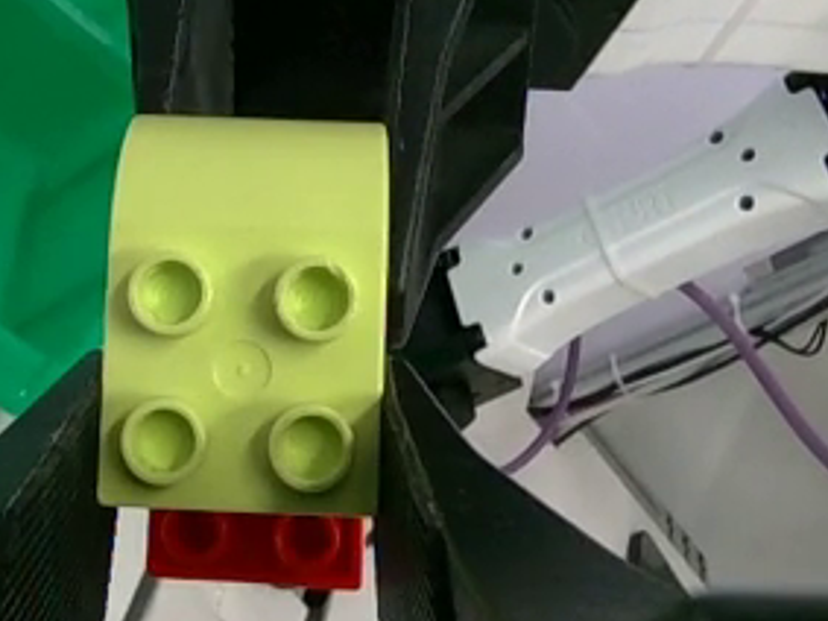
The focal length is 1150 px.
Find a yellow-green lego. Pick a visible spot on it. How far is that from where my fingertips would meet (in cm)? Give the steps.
Where the fingertips would meet: pixel (245, 375), depth ≈ 14.9 cm
Yellow-green lego: pixel (247, 253), depth ≈ 13.0 cm
Forward = object depth - fingertip depth = 13.0 - 14.9 = -1.9 cm
Right of the fingertips ≈ 0.1 cm
Down from the fingertips ≈ -1.6 cm
Total distance = √(forward² + right² + down²) = √((-1.9)² + 0.1² + (-1.6)²) = 2.5 cm
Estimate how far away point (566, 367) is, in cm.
96.0
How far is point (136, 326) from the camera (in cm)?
13.0
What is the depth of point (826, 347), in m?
0.907
